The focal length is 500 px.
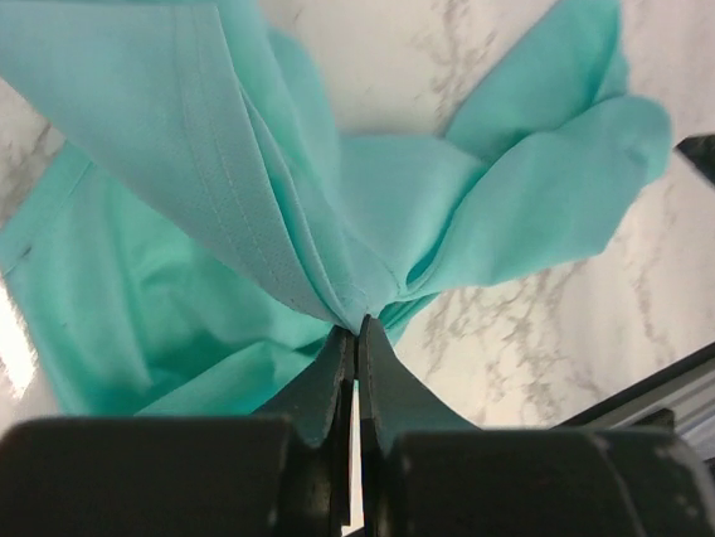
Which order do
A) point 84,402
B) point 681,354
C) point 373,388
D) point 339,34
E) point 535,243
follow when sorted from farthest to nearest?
point 681,354 > point 535,243 > point 339,34 > point 84,402 > point 373,388

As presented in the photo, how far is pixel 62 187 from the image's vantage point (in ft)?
0.803

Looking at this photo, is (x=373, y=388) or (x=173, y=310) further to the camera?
(x=173, y=310)

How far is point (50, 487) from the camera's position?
0.102 feet

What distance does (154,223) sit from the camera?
10.60 inches

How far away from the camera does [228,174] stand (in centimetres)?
19.6

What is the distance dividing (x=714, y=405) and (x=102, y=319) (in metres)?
0.699

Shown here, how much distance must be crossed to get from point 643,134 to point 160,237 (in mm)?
377

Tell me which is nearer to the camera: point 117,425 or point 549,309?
point 117,425

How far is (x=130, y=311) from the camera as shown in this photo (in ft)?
0.878

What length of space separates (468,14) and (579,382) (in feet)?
1.147

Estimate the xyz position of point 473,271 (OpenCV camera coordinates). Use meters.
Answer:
(0.083, 0.002, 0.351)

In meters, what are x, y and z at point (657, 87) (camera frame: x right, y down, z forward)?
(0.280, -0.169, 0.454)

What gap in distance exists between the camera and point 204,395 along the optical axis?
0.880 ft

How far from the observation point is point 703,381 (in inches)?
23.24

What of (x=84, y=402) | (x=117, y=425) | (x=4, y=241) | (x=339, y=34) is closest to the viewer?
(x=117, y=425)

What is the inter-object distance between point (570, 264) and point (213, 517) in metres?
0.457

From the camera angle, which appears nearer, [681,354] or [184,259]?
[184,259]

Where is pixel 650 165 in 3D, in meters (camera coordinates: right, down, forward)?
(0.251, -0.088, 0.417)

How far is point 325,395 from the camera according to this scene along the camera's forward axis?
0.292 ft

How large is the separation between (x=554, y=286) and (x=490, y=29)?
0.725 ft

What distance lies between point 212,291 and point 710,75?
52.6 cm

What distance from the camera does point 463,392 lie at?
16.15 inches
